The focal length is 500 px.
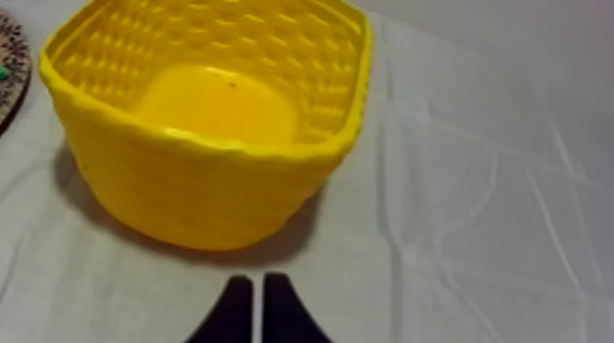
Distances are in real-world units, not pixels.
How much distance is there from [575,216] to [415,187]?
19.2 cm

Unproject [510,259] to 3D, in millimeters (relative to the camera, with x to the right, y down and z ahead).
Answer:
(168, 70, 377)

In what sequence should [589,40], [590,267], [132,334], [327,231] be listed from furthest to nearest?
[589,40] → [590,267] → [327,231] → [132,334]

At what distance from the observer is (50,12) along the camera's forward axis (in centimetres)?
42.8

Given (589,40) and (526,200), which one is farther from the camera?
(589,40)

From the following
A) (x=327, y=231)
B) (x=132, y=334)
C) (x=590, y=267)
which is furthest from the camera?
(x=590, y=267)

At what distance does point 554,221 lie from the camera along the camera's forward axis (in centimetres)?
43.2

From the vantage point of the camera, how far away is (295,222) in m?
0.338

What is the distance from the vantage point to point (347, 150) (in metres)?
0.251

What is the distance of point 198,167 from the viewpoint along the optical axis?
22.7 centimetres

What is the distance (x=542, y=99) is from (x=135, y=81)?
500 mm

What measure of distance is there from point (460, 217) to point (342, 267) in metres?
0.126

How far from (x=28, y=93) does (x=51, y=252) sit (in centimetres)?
15.3

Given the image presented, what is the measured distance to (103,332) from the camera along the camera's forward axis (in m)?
0.242

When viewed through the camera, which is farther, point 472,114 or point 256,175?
point 472,114

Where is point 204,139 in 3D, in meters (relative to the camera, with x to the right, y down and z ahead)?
(-0.046, -0.015, 0.217)

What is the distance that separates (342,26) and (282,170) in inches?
7.10

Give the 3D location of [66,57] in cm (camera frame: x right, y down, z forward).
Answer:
(-13.8, -6.8, 25.7)

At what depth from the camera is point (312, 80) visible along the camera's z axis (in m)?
0.401

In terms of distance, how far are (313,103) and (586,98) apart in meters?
0.489

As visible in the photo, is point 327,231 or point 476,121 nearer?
point 327,231

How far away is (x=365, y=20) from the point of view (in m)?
0.353

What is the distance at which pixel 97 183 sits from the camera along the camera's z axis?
265mm
